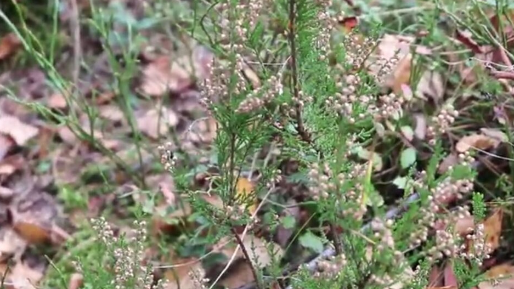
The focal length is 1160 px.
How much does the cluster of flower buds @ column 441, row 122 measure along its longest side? approx. 0.032 m
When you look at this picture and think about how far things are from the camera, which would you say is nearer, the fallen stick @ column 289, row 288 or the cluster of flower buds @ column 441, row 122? the cluster of flower buds
